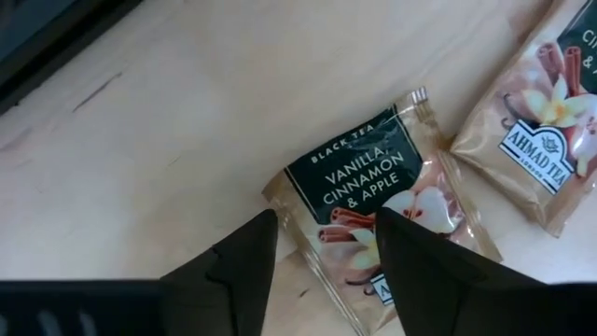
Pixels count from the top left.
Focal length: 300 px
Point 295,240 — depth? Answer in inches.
4.1in

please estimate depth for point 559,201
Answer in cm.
11.0cm

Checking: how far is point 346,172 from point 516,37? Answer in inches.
2.8in

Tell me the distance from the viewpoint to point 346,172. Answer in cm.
9.9cm

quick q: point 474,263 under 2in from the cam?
no

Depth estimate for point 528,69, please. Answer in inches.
3.9in

